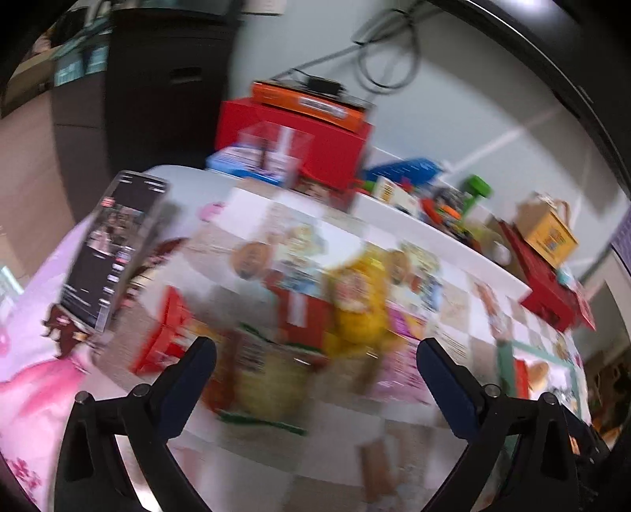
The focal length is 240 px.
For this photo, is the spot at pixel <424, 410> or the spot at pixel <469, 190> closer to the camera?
spot at pixel <424, 410>
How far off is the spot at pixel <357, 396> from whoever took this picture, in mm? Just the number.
187
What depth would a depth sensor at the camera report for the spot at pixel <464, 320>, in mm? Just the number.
279
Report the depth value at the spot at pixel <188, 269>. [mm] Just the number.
209
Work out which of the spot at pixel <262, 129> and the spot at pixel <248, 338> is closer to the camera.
spot at pixel <248, 338>
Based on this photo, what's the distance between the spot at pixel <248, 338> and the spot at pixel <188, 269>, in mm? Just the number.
103
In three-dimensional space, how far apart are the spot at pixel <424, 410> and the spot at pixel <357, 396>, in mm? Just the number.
76
